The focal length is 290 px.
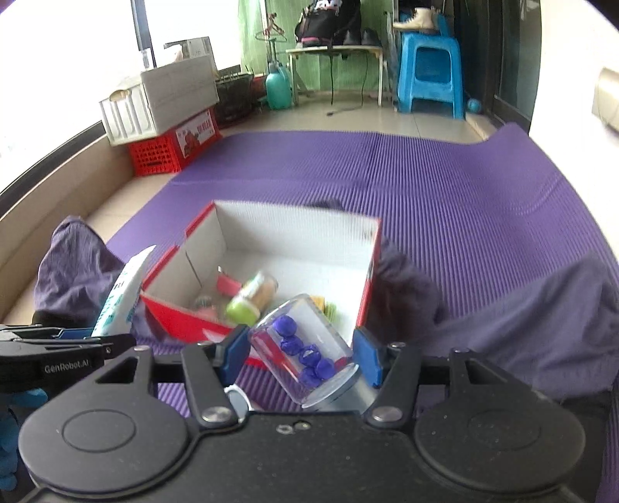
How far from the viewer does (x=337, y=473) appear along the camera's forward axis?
0.04 metres

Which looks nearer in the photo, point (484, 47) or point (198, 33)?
point (484, 47)

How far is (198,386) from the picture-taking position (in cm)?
6.6

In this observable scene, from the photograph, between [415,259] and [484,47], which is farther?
[484,47]

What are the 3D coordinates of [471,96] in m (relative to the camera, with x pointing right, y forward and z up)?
(0.881, 1.151, 0.886)

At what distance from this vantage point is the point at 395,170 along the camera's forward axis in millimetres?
740

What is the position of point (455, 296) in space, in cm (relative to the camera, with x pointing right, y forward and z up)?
(24.3, 41.8, -5.2)

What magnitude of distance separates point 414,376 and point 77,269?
1.819ft

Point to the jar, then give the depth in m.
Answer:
[306, 348], 0.124 m

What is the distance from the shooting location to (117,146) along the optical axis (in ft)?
2.84

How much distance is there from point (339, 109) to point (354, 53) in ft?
1.47

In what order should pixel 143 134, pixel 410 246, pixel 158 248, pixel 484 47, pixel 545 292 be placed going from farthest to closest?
pixel 484 47, pixel 143 134, pixel 158 248, pixel 410 246, pixel 545 292

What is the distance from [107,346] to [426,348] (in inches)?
13.05

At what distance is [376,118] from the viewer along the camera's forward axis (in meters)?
1.16

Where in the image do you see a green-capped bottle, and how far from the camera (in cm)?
(252, 298), 39.2 cm

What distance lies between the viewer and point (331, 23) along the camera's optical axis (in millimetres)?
1057

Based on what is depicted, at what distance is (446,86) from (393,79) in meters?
0.29

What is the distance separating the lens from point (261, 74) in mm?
1457

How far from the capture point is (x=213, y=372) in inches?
2.95
